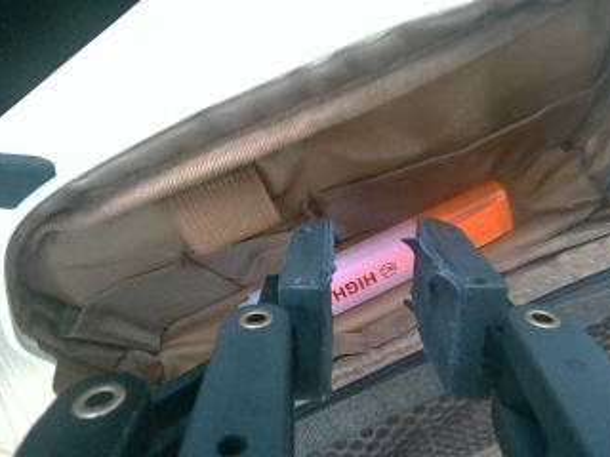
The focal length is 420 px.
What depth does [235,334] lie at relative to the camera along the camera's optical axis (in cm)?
6.8

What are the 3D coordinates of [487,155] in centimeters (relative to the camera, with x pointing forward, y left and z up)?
(13.9, -6.3, 2.6)

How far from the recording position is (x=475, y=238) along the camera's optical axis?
6.50 inches

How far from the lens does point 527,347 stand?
0.060 meters

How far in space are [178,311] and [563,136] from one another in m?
0.170

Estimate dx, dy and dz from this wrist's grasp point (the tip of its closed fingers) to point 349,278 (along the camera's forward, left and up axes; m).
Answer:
(0.052, 0.000, -0.013)

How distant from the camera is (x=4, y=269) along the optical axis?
109mm

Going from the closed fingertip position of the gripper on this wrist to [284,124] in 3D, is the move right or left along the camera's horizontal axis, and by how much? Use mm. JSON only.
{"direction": "left", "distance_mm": 23}

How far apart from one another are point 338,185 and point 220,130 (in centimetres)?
4.4

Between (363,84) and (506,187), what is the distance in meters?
0.105

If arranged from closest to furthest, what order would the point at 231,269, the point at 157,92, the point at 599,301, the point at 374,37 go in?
1. the point at 374,37
2. the point at 599,301
3. the point at 231,269
4. the point at 157,92

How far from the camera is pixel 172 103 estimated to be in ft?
1.093

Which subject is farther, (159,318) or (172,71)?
(172,71)

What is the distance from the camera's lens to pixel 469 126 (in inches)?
4.88

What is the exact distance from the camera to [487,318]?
0.235ft

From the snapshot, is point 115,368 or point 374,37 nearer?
point 374,37

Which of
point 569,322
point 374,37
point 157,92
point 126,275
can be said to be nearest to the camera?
point 569,322

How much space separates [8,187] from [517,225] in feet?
0.724

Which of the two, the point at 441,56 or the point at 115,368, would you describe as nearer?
the point at 441,56

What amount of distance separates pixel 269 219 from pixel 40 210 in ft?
0.181

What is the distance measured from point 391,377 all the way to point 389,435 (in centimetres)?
1.6

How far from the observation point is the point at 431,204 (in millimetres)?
160

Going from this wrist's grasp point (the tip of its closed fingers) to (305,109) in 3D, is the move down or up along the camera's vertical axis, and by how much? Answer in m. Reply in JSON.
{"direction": "up", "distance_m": 0.035}

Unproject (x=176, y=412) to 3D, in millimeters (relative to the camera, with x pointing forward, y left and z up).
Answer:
(66, 20, -29)

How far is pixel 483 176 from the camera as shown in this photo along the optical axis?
15.5 cm

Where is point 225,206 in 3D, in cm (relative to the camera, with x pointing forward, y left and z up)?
(11.5, 2.1, 0.6)

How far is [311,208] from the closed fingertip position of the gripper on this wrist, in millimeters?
33
